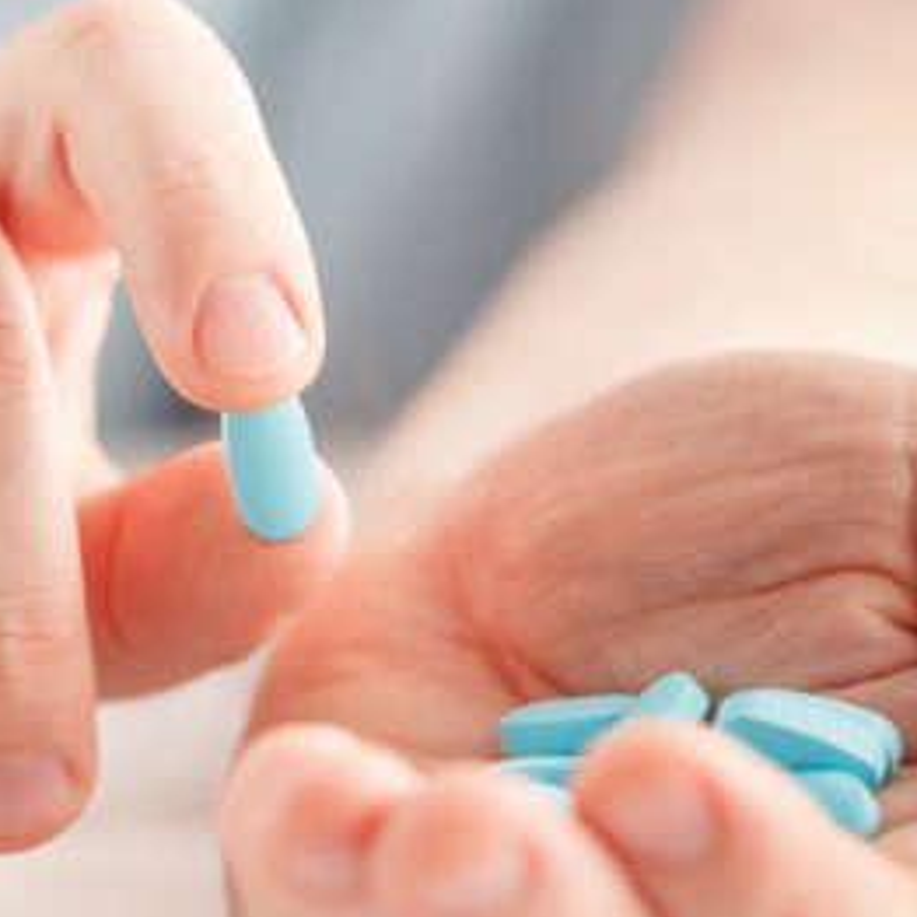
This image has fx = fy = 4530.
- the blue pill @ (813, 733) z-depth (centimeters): 44
